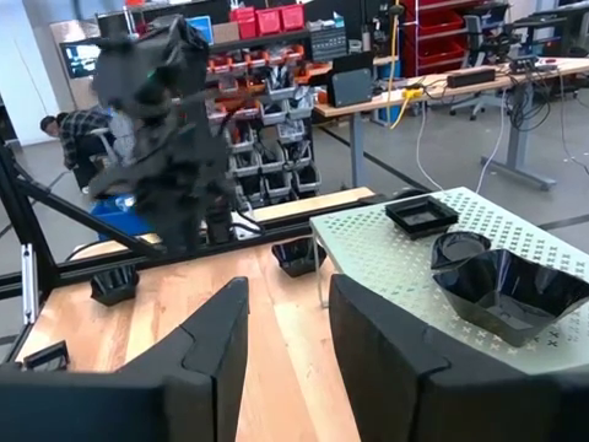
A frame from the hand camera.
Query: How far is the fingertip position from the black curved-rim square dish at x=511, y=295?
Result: 13.2 inches.
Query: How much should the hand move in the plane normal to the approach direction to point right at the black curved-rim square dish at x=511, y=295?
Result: Right 8.9 inches, then down 5.1 inches.
